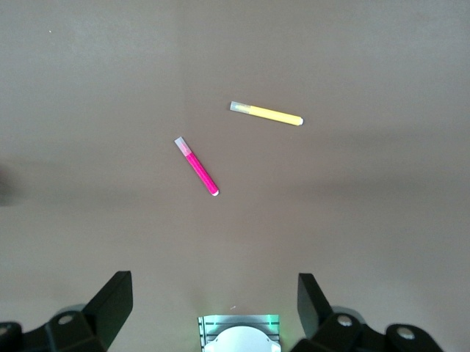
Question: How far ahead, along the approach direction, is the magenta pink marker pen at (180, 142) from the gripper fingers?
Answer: 0.379 m along the approach axis.

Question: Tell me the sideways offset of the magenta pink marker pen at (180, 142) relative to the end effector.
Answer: 0.091 m to the left, more or less.

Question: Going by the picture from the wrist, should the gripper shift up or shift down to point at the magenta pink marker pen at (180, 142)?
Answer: Looks like up.

